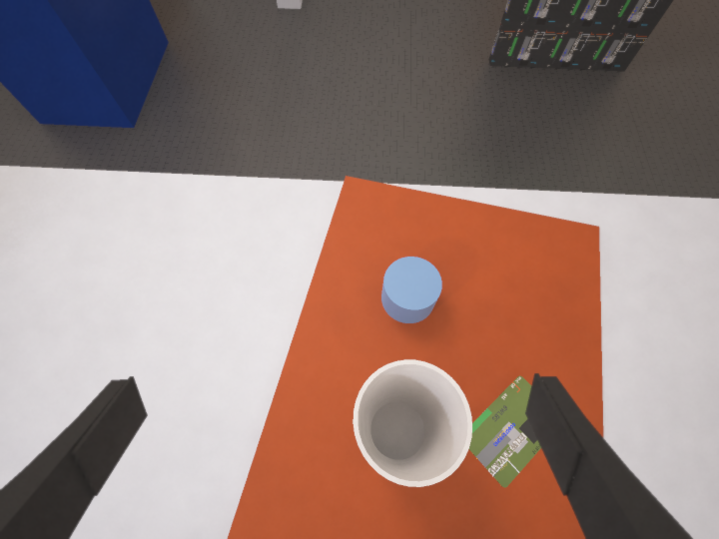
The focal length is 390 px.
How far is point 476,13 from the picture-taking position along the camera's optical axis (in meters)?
2.067

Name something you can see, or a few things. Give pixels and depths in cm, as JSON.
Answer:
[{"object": "card", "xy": [505, 434], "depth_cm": 35.8}, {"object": "cup", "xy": [412, 423], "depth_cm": 35.8}, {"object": "cylinder", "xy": [410, 289], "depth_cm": 37.5}]

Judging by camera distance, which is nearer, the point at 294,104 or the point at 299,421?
the point at 299,421

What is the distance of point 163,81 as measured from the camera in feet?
6.035

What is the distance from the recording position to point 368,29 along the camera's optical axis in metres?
2.008

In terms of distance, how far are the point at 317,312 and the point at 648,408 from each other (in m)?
0.329

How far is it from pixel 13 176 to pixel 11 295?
0.553 feet

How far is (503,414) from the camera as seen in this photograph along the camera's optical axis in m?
0.365

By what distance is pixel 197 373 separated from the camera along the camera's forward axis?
1.258ft

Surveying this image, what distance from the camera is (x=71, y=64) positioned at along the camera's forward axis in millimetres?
1437

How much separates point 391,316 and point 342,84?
5.572 feet

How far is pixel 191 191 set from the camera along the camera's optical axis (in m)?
0.477

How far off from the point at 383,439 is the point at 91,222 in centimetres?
40.6

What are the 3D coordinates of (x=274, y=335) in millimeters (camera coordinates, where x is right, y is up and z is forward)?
(-87, -67, 400)

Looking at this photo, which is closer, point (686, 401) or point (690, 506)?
point (690, 506)

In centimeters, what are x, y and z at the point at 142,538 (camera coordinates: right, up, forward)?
(-17.9, -22.2, 32.6)

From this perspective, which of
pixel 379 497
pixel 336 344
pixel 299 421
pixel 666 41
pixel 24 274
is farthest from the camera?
pixel 666 41

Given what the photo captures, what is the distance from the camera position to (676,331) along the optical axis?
0.403m
